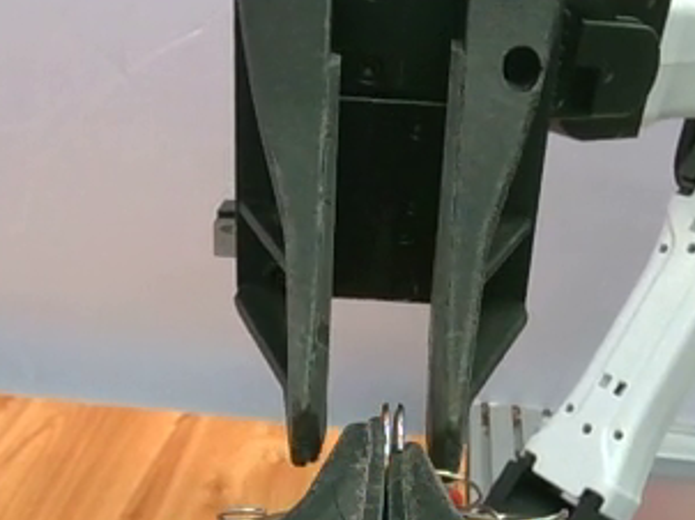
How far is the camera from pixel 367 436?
138 mm

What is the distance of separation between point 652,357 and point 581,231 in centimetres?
29.7

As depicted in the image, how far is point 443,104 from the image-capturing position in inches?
8.16

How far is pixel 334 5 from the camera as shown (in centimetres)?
20.1

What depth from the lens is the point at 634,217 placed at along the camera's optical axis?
2.568 ft

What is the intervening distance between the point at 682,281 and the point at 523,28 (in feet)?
1.218

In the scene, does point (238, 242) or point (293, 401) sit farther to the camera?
point (238, 242)

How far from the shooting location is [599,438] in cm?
50.4

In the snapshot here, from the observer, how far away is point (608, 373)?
51.9 centimetres

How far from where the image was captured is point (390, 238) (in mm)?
221

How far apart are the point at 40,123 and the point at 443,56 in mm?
663

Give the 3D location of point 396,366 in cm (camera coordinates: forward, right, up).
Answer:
(85.8, 4.8, -10.3)

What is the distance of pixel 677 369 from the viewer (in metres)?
0.507

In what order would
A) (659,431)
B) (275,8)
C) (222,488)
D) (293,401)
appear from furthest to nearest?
1. (222,488)
2. (659,431)
3. (275,8)
4. (293,401)

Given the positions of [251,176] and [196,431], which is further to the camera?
[196,431]

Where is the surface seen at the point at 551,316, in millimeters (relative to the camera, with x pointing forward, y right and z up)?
(828, 190, -53)

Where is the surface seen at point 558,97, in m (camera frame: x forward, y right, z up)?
(0.307, 0.071, 0.054)

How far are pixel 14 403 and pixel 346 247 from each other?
0.688m

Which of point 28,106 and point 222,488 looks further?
point 28,106

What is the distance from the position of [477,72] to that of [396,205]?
0.047 m

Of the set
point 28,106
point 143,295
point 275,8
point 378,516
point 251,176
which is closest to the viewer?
point 378,516

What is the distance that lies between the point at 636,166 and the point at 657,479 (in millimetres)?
274

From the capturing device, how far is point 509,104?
17.8 cm
